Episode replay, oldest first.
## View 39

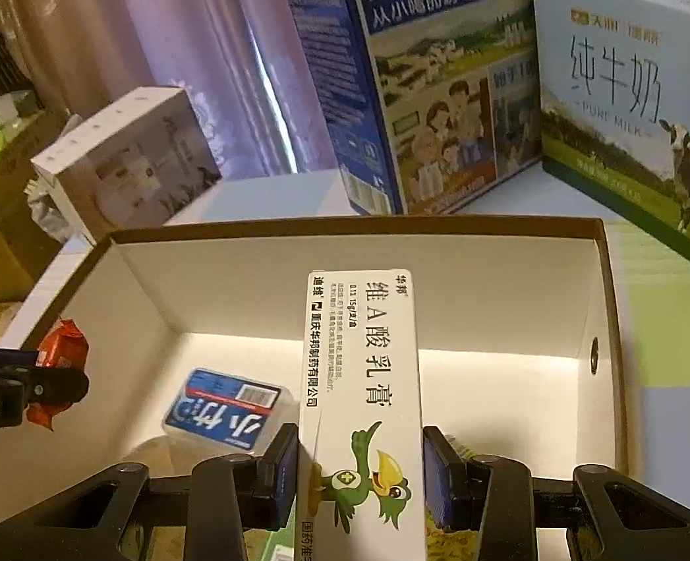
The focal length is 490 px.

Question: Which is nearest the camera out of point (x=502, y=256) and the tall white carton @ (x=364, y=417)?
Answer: the tall white carton @ (x=364, y=417)

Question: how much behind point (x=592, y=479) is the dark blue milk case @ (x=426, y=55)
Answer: 0.265 m

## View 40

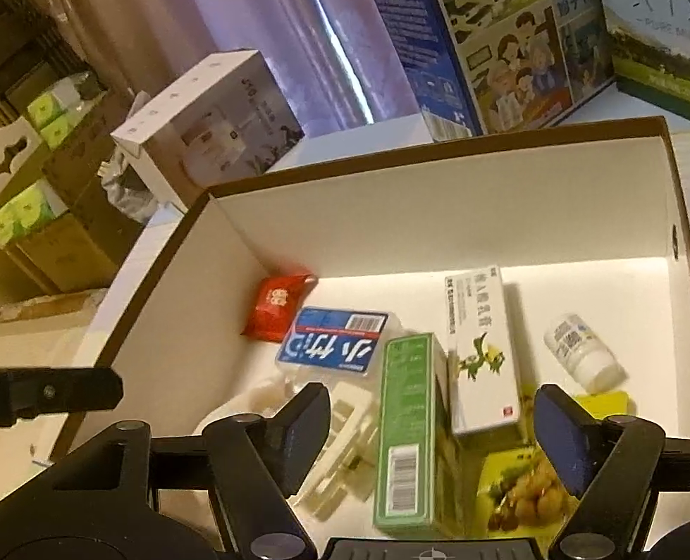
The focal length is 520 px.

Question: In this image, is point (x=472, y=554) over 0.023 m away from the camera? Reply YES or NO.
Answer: YES

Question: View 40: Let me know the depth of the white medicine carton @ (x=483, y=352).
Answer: 0.300 m

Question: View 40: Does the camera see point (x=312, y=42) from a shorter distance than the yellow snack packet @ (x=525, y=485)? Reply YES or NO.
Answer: NO

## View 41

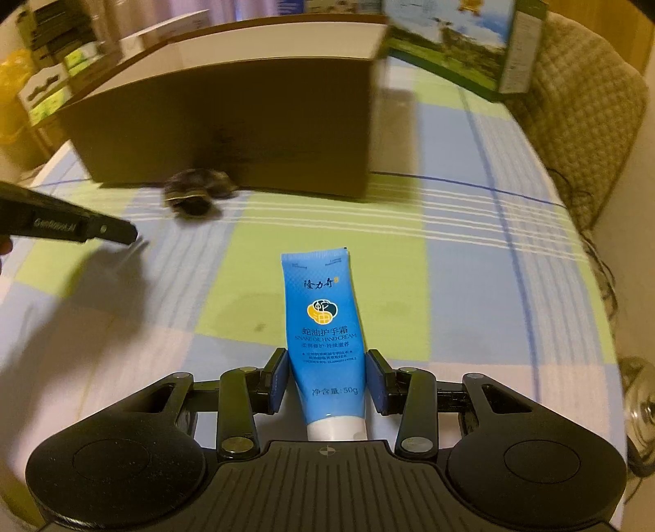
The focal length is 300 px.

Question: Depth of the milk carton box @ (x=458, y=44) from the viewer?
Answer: 0.339 m

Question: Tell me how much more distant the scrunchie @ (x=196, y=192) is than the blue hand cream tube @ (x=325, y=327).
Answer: 0.071 m

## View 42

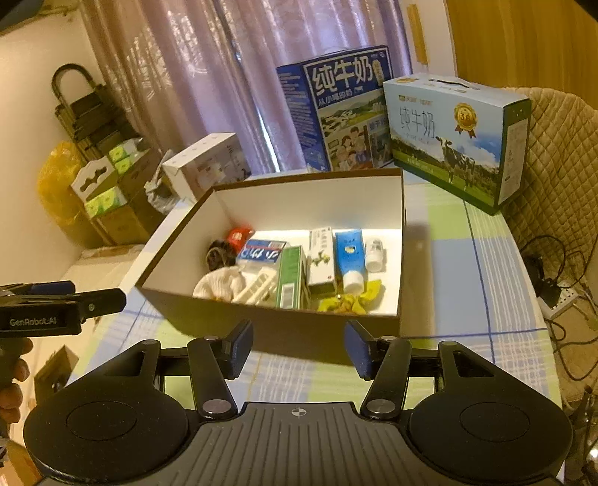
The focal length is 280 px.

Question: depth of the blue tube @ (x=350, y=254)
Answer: 0.418 m

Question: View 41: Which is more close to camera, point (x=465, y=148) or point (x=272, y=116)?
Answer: point (x=272, y=116)

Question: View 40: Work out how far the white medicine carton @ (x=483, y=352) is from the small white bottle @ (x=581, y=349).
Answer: 0.058 m

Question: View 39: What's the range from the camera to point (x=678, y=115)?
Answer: 0.283 m

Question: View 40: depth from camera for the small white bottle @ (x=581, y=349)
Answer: 0.281 m

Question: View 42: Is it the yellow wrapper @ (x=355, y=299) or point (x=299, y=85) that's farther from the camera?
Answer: point (x=299, y=85)

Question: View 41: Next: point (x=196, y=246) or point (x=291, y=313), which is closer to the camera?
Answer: point (x=291, y=313)

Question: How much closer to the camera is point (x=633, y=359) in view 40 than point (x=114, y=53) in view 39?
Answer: 1.076 m

